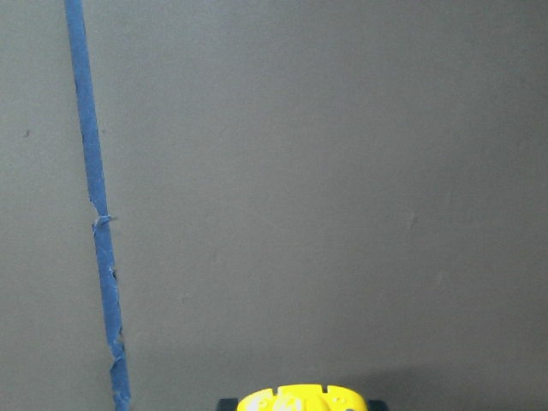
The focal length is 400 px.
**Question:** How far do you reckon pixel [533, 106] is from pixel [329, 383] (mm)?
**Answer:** about 169mm

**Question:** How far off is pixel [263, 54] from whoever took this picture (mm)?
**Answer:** about 208mm

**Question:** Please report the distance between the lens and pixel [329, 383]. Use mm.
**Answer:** about 203mm

